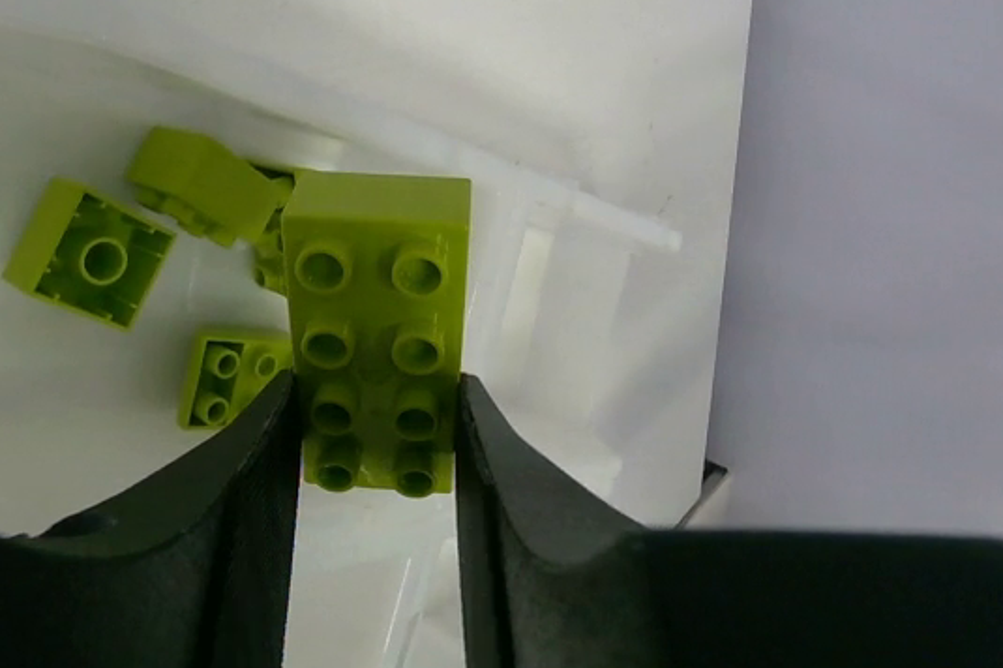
1. If you stood in front of the camera looking at it, would the lime green two-by-four brick located at <184, 173> be on your right?
Yes
2. Sweeping a sheet leftward across the whole view, which ends up covered first: the lime green two-by-four brick located at <184, 173> or the long lime green brick located at <372, 242>?
The long lime green brick
